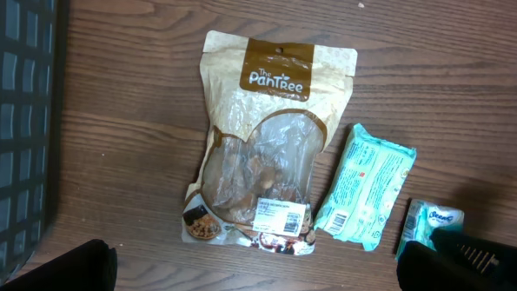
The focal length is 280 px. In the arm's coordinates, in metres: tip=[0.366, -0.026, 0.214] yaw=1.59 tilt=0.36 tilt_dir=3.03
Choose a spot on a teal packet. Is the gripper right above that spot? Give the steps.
Teal packet: at (377, 161)
Where the gripper would land: (238, 170)
Offset right in the image ≈ 0.145 m
Offset up in the image ≈ 0.011 m
Image right, in the arm's axes = (cos(yaw), sin(yaw)) = (cos(1.59), sin(1.59)) = (-0.019, 1.000)
Image up, in the arm's axes = (-sin(yaw), cos(yaw)) = (-1.000, -0.019)
Move = offset right × image right + offset up × image up = 0.145 × (-0.019, 1.000) + 0.011 × (-1.000, -0.019) = (-0.014, 0.145) m
New position = tip + move = (0.366, -0.026) + (-0.014, 0.145) = (0.352, 0.119) m
Distance to move = √((-0.014)² + 0.145²) = 0.146 m
Lined up (within 0.02 m)? 0.146 ≥ 0.02, so no
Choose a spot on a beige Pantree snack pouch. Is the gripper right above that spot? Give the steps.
Beige Pantree snack pouch: at (278, 85)
Where the gripper would land: (238, 170)
Offset right in the image ≈ 0.040 m
Offset up in the image ≈ 0.086 m
Image right, in the arm's axes = (cos(yaw), sin(yaw)) = (cos(1.59), sin(1.59)) = (-0.019, 1.000)
Image up, in the arm's axes = (-sin(yaw), cos(yaw)) = (-1.000, -0.019)
Move = offset right × image right + offset up × image up = 0.040 × (-0.019, 1.000) + 0.086 × (-1.000, -0.019) = (-0.087, 0.038) m
New position = tip + move = (0.366, -0.026) + (-0.087, 0.038) = (0.279, 0.012) m
Distance to move = √((-0.087)² + 0.038²) = 0.095 m
Lined up (within 0.02 m)? 0.095 ≥ 0.02, so no
